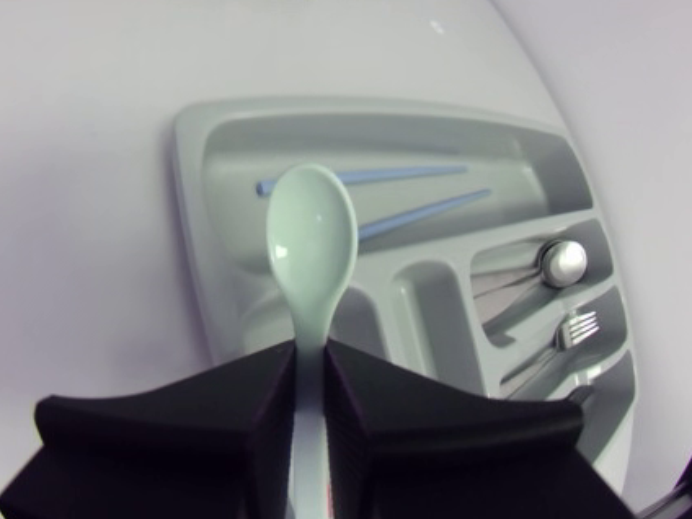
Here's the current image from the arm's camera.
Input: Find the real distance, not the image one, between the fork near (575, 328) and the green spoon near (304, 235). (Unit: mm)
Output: 308 millimeters
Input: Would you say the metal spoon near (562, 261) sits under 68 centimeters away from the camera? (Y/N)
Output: Y
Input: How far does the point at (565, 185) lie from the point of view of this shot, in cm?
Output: 32.2 centimeters
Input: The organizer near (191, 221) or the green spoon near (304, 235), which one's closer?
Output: The green spoon
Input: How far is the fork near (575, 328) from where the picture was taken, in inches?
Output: 11.8 inches
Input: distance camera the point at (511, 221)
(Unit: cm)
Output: 30.2 centimeters
